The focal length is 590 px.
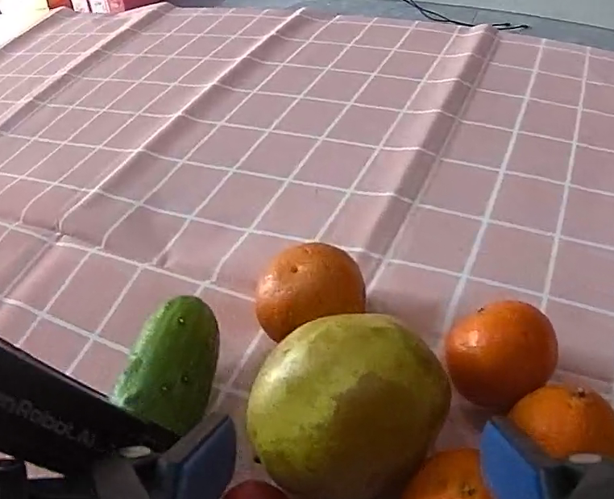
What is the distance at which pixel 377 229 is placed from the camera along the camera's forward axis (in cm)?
32.1

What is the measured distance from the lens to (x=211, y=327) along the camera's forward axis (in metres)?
0.260

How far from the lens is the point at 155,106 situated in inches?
18.15

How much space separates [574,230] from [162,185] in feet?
0.813

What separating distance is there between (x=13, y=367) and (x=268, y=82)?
37.8 cm

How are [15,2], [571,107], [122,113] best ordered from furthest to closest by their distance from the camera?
[15,2]
[122,113]
[571,107]

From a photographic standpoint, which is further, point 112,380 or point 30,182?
point 30,182

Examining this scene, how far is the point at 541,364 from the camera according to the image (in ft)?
0.698

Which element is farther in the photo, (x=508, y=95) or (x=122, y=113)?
(x=122, y=113)

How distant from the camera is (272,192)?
35.6cm

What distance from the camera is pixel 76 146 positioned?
0.434m

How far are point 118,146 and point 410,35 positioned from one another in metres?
0.262

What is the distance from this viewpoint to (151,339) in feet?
0.816

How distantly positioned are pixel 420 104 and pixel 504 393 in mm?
250

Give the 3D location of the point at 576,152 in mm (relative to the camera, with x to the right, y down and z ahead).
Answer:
(169, -63, 353)

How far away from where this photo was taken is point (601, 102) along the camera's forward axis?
39.6cm

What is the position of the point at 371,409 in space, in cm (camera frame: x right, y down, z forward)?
(2.0, 5.1, 19.0)

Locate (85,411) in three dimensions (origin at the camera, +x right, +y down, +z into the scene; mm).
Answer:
(-54, 38, 135)

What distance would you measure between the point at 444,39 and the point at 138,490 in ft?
1.571

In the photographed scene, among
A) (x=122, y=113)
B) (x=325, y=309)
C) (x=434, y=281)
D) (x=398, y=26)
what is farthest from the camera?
(x=398, y=26)

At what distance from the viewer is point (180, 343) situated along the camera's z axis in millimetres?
247

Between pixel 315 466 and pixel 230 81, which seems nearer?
pixel 315 466

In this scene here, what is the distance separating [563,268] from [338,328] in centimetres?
14.0
